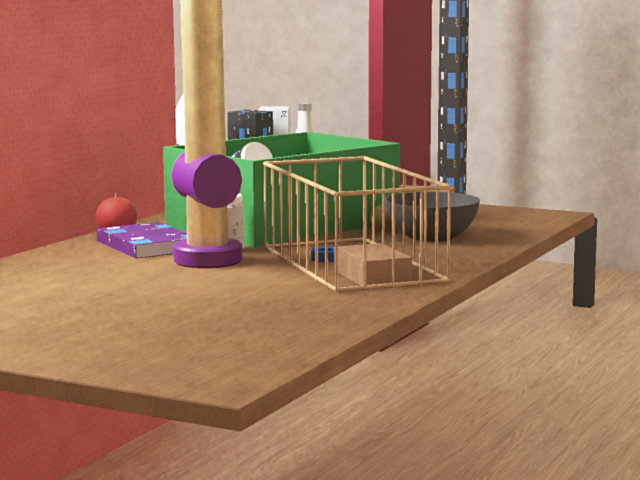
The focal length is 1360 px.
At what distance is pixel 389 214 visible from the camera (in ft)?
8.950

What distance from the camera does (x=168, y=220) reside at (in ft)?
9.448

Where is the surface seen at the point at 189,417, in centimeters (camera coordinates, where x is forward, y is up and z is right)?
(172.2, -22.4, -16.5)

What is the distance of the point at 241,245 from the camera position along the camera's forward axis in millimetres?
2529

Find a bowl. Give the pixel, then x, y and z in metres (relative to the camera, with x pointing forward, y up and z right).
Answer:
(457, 216), at (2.668, 0.046, 0.269)

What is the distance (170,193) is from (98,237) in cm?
20.7

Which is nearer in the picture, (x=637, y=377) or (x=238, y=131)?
(x=238, y=131)

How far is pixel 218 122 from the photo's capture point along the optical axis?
2.466 m

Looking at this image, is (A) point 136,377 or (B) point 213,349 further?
(B) point 213,349

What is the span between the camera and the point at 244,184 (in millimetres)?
2667

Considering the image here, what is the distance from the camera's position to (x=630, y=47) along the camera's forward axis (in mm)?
5214

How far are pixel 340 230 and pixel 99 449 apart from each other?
100.9 cm

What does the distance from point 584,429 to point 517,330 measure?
98.7cm

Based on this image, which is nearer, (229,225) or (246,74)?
(229,225)

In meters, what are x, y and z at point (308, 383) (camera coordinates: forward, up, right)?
(1.844, -0.194, -0.016)

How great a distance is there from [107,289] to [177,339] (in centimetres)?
35.8

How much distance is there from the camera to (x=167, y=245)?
2.603m

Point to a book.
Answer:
(141, 239)

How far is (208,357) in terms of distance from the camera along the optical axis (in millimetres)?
1911
